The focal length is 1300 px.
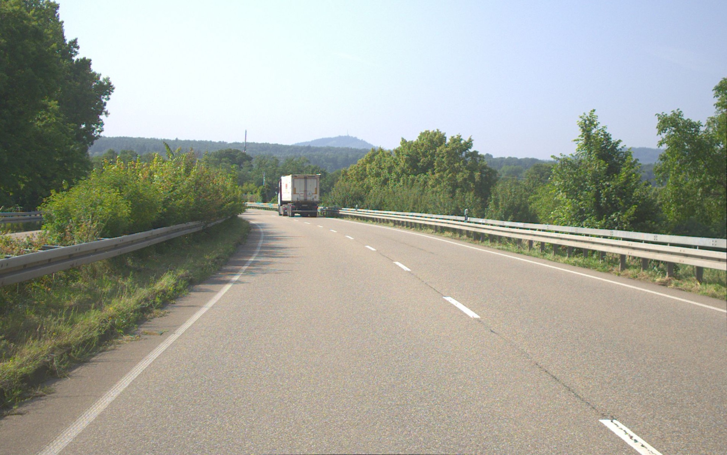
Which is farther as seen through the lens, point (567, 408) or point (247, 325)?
point (247, 325)

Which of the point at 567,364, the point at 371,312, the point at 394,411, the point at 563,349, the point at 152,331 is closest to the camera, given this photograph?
the point at 394,411

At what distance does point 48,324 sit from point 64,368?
4.22 feet

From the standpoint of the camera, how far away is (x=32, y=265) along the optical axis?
1405 cm

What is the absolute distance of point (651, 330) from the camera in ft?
50.8

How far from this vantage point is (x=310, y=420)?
912 centimetres

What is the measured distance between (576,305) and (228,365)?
27.0 ft

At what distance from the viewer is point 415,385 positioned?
429 inches

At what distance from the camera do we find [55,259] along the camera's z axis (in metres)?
15.2

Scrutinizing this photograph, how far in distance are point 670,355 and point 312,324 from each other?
4762 millimetres

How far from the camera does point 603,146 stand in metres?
44.7

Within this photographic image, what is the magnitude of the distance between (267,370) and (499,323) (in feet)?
16.9

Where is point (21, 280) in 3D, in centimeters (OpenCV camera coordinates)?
(-359, 60, 1371)

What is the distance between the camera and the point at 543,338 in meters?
14.5

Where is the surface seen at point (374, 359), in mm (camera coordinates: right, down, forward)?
(128, 1310, 12579)

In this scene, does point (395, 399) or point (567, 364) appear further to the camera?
point (567, 364)

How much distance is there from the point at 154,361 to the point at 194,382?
138 cm

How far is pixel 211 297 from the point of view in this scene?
2023cm

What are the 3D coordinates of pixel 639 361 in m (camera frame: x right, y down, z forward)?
(2.70, 1.33, 12.55)

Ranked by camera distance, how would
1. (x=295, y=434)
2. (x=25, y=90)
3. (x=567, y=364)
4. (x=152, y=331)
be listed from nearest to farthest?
(x=295, y=434), (x=567, y=364), (x=152, y=331), (x=25, y=90)

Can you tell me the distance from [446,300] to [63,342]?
8824mm

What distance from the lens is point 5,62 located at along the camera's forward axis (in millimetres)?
77144
